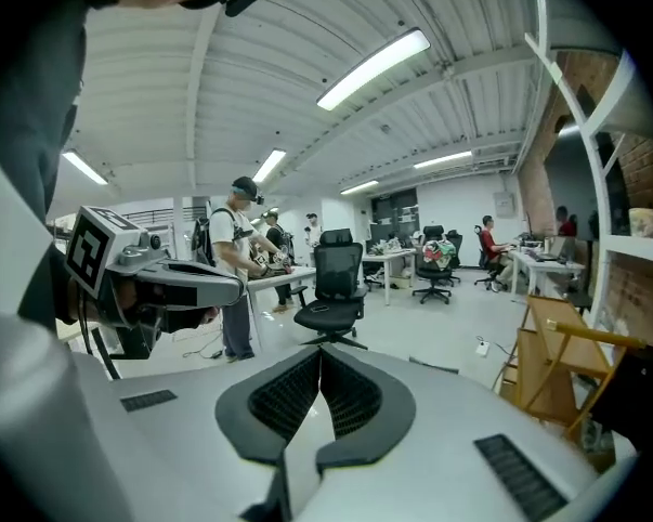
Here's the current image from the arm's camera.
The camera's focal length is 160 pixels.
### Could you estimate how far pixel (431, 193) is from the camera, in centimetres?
464.6

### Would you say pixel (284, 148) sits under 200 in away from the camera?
yes

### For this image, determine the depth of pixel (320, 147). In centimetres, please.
263.0

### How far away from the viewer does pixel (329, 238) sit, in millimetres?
1729

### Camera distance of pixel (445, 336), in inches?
57.7

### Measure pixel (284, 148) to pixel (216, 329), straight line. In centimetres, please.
336.9

